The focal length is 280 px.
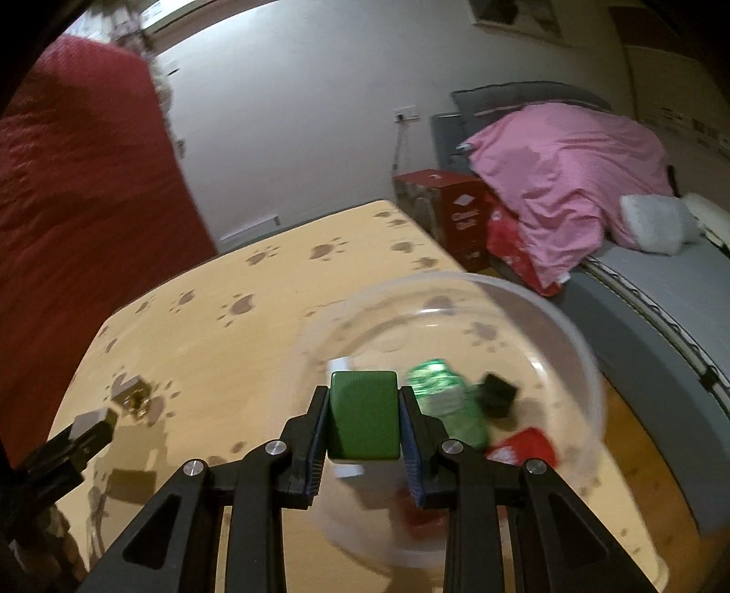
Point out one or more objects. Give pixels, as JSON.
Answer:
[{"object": "bed", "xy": [648, 292]}]

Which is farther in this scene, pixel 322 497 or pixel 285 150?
pixel 285 150

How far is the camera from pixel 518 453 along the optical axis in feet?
0.405

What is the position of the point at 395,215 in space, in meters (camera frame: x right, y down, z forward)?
(0.051, -0.185, 0.463)

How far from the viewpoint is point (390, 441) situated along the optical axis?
0.330 ft

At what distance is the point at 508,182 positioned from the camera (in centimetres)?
106.1

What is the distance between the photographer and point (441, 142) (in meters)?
1.458

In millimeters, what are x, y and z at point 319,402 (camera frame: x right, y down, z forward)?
(-18, 31, 105)

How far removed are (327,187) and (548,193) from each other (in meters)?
1.242

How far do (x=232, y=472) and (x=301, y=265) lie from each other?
1.165ft

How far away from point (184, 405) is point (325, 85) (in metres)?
1.738

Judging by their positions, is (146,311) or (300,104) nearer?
(146,311)

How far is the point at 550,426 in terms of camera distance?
0.153 metres

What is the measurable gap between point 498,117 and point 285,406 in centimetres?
184.9

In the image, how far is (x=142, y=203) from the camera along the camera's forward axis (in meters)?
0.819

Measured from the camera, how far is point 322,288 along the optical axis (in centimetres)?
33.9

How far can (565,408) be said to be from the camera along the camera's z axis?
157mm

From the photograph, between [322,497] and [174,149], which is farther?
[174,149]
